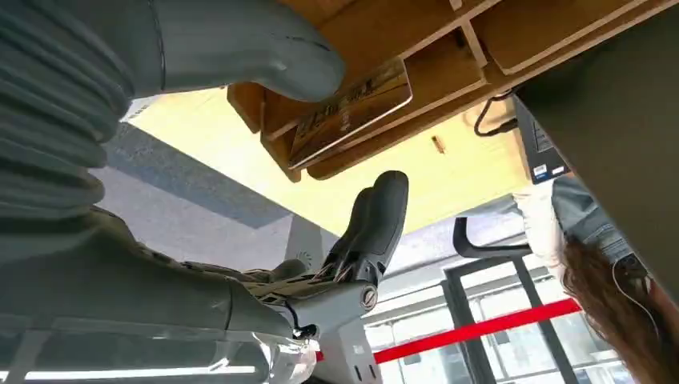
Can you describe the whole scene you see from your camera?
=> The view is tilted, looking across a pale wooden tabletop with a brown wooden shelf-like structure on it and grey robotic parts in the foreground. A person with long brown hair is at the right edge, near a dark panel. Large windows with a red bar in front of them are in the background, and the floor is grey.
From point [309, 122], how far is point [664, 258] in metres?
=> 0.19 metres
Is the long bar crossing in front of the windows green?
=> No, it's red.
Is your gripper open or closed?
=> It looks open.
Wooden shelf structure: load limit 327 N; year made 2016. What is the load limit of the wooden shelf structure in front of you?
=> The wooden shelf structure's load limit is 327 N.
